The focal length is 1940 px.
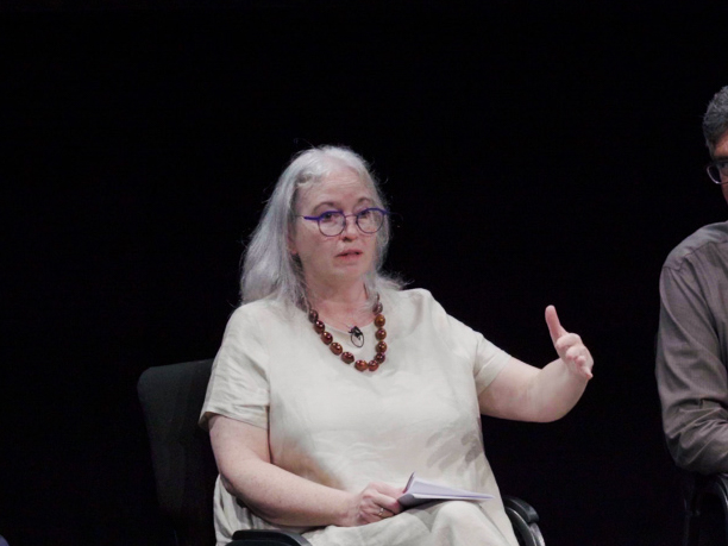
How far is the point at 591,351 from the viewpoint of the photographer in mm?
5417

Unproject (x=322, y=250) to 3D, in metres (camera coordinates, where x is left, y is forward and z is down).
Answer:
(0.07, 3.36, -0.04)

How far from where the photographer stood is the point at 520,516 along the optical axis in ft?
10.7

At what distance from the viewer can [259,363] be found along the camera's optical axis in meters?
3.30

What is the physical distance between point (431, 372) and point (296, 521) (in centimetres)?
39

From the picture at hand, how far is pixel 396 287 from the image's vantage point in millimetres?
3530

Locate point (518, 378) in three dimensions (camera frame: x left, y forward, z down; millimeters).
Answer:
(-276, 3473, 190)

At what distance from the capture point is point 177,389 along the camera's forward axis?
3344 millimetres

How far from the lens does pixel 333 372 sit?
3334mm

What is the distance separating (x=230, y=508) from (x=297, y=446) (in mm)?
151

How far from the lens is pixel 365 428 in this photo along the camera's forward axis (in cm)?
329

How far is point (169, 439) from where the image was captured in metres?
3.32

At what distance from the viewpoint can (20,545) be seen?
4.60 m

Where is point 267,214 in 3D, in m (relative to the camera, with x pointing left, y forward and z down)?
(0.17, 3.49, -0.10)

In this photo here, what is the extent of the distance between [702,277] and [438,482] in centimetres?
69
